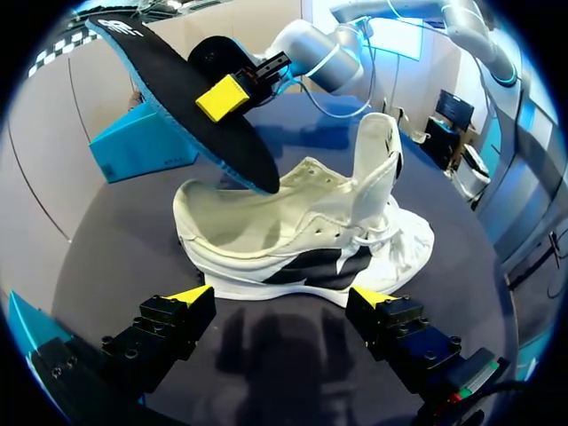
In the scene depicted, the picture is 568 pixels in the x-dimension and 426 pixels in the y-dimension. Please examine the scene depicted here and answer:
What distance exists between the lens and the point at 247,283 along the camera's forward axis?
0.160 meters

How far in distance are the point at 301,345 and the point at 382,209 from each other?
149 mm

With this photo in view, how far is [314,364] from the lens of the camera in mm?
143

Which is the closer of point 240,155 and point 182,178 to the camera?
point 240,155

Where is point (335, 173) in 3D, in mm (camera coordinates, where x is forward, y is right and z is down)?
(152, 45, -37)

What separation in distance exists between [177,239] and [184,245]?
13.4 cm

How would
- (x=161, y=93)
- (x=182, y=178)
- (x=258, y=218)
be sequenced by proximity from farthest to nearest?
(x=182, y=178), (x=258, y=218), (x=161, y=93)

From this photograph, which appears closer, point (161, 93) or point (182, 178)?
point (161, 93)

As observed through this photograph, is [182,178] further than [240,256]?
Yes

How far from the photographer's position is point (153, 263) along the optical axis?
21.5 cm

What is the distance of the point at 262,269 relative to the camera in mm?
137

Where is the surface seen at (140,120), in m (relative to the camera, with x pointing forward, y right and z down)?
(0.259, -0.286, -0.196)

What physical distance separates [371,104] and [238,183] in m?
2.210

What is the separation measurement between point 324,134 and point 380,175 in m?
0.426

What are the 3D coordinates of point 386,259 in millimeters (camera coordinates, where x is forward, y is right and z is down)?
(157, 99, 40)

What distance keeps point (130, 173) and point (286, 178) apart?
43.9 cm

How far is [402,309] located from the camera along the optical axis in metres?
0.068

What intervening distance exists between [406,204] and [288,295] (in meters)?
0.257

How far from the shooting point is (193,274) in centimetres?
20.8

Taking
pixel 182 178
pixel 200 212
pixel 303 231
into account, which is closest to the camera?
pixel 303 231

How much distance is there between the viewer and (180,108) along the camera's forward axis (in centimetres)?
8.3

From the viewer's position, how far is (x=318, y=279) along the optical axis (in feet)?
0.493

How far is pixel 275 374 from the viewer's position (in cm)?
13.7
